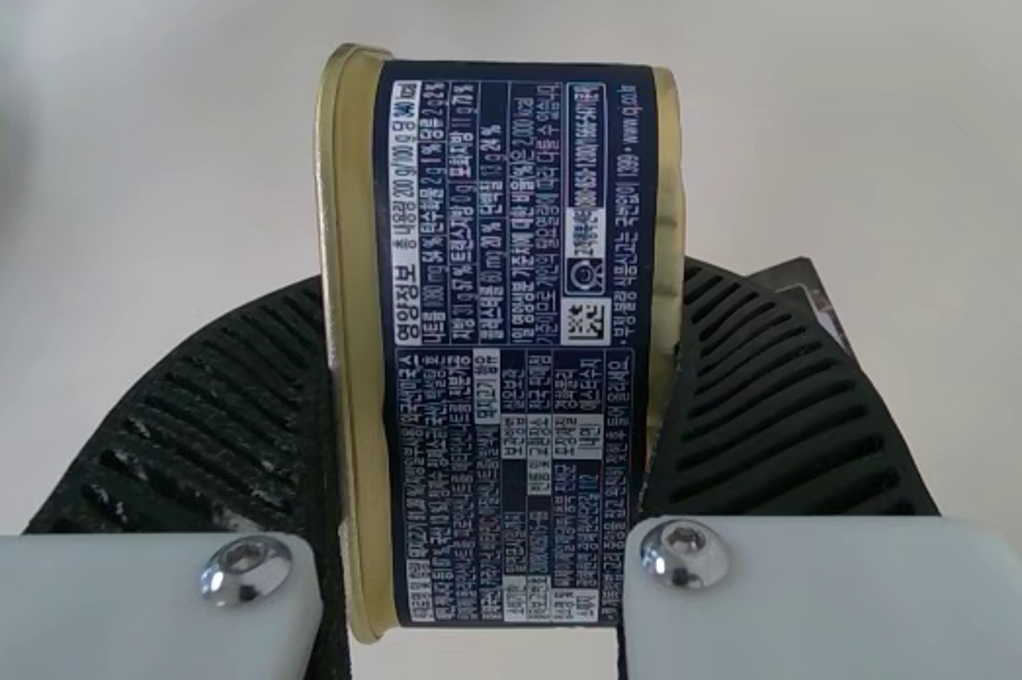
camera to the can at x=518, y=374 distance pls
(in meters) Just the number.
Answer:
0.100
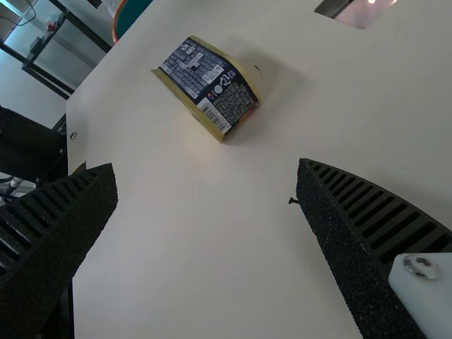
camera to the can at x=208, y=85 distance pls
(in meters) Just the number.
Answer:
0.205
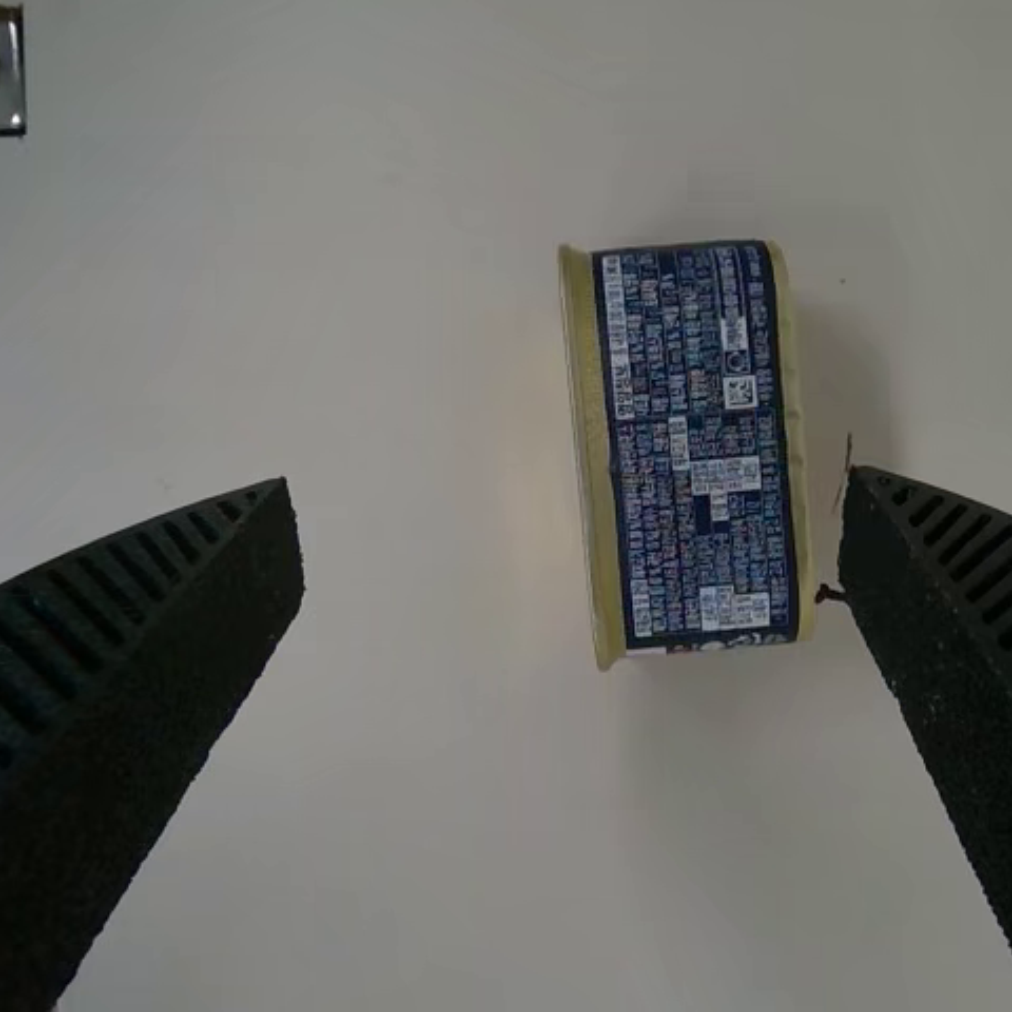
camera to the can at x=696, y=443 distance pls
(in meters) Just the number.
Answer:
0.186
